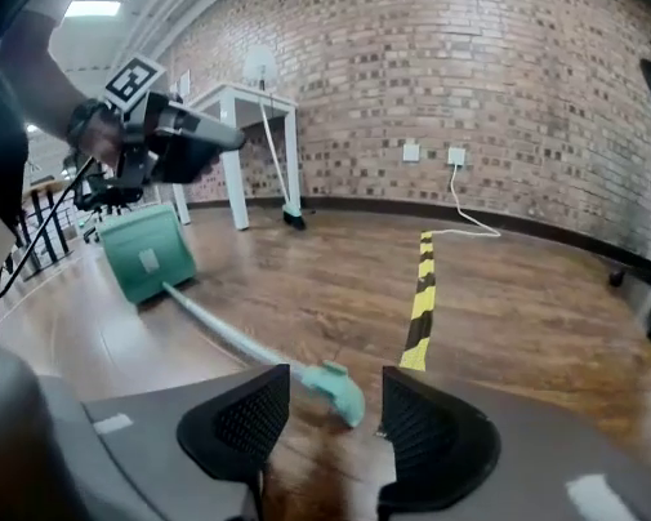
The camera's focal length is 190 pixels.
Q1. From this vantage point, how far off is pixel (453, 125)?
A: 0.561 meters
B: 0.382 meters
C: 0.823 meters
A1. C

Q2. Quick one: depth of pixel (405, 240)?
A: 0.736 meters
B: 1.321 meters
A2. A

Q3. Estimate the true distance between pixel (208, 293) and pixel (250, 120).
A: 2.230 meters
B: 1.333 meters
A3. B

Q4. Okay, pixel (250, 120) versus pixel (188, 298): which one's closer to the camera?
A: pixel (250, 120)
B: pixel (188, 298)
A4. B

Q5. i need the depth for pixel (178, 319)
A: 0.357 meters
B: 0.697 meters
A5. A

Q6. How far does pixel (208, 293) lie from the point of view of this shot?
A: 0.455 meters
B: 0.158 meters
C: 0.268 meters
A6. A

